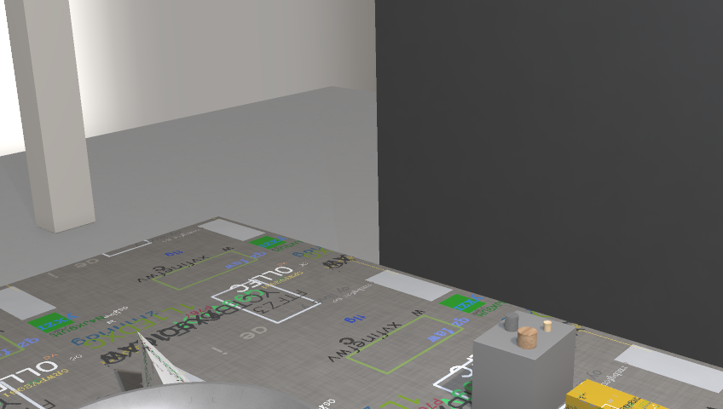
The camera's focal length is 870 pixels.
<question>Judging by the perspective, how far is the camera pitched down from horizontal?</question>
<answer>approx. 18 degrees</answer>
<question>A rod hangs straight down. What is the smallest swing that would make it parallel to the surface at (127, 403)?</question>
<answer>approx. 21 degrees</answer>
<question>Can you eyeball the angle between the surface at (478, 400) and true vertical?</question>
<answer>approx. 0 degrees</answer>
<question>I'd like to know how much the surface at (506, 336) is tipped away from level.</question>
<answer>approx. 1 degree</answer>
